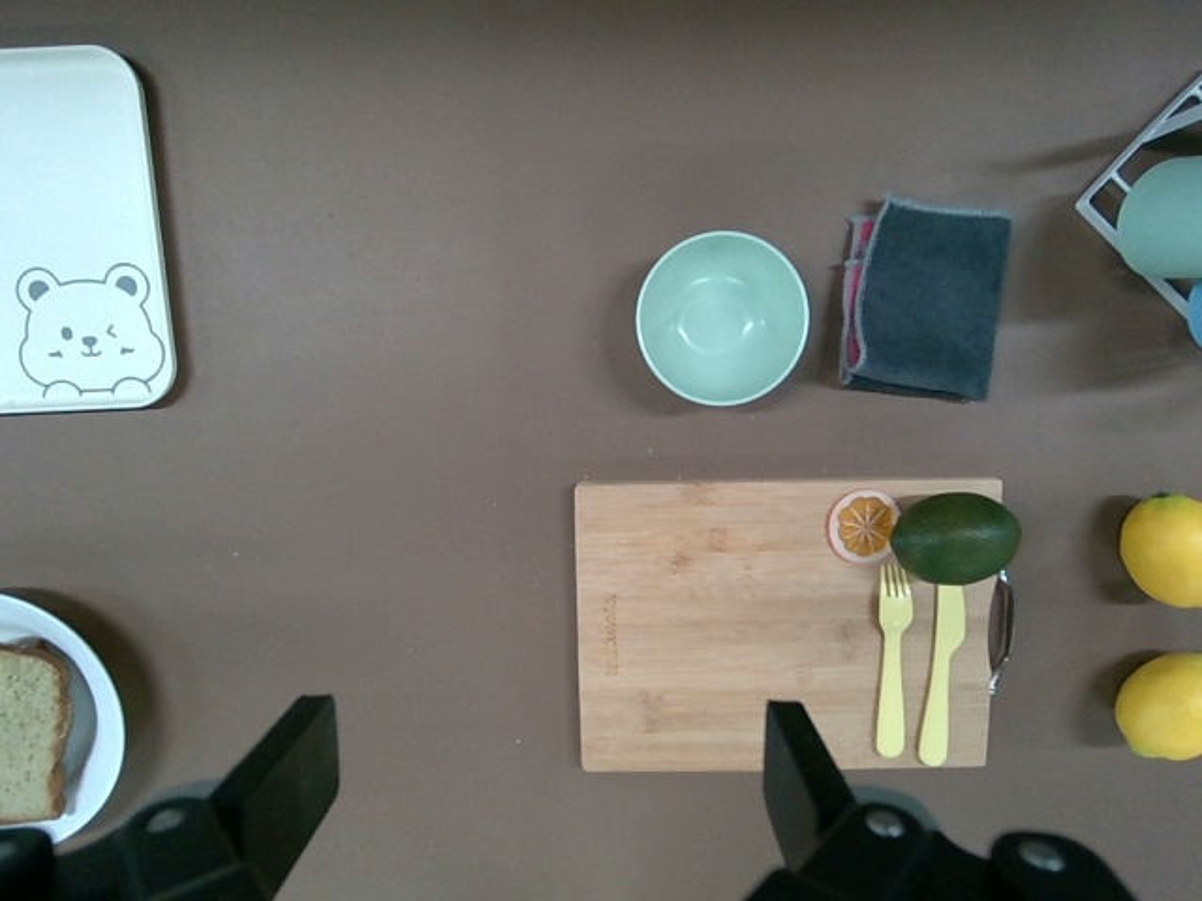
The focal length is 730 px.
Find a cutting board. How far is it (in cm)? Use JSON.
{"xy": [720, 609], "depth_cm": 57.4}
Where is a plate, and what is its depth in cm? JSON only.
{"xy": [94, 759], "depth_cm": 58.3}
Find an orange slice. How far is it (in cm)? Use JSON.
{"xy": [861, 520], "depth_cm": 55.6}
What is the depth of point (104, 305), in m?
0.566
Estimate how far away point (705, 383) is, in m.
0.540
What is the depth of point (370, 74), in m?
0.546
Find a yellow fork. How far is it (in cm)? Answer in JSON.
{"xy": [894, 610], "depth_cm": 56.0}
